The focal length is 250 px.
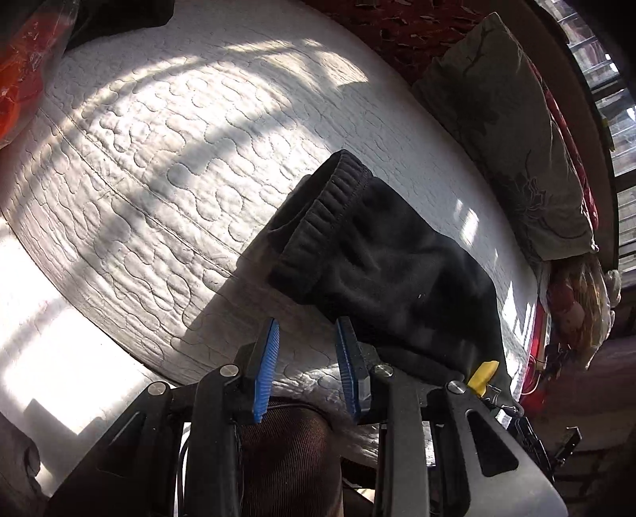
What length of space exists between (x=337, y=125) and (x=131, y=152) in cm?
19.4

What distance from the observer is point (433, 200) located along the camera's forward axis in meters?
0.277

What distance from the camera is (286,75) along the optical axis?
0.670ft

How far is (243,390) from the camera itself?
68mm

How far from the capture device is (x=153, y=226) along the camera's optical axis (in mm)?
149

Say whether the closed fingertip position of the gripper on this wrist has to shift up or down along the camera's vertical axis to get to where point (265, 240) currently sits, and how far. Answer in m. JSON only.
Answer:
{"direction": "up", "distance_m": 0.049}

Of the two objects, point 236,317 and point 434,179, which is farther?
point 434,179

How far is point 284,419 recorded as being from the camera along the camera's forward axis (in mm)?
191

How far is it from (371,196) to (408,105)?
288mm

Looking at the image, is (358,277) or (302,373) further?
(302,373)

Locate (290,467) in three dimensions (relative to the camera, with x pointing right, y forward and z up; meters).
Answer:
(-0.013, 0.148, -0.169)

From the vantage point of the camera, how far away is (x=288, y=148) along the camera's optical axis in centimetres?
18.8

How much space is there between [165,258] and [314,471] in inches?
8.29

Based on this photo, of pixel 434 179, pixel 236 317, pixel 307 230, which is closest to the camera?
pixel 307 230

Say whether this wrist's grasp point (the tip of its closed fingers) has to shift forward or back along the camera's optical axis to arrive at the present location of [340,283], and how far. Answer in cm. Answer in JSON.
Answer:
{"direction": "forward", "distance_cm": 2.8}

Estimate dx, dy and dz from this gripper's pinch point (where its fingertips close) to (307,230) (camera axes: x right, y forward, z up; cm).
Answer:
(0.1, 1.8, 5.3)

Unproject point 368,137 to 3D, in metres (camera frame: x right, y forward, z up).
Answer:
(0.069, 0.242, 0.137)

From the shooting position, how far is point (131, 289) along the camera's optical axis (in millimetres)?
148

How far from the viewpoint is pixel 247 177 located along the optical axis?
0.561ft

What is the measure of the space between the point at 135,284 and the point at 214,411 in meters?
0.141

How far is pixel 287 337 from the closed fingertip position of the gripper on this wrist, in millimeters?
57

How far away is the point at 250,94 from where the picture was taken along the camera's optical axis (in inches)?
6.99

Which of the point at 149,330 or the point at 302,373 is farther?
the point at 302,373

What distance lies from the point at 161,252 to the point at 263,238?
7.6cm

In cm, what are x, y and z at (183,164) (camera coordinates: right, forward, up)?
(-8.9, 15.2, 7.0)

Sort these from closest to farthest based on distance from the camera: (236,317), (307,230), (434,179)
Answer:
(307,230) < (236,317) < (434,179)

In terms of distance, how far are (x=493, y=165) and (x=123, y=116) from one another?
0.628 m
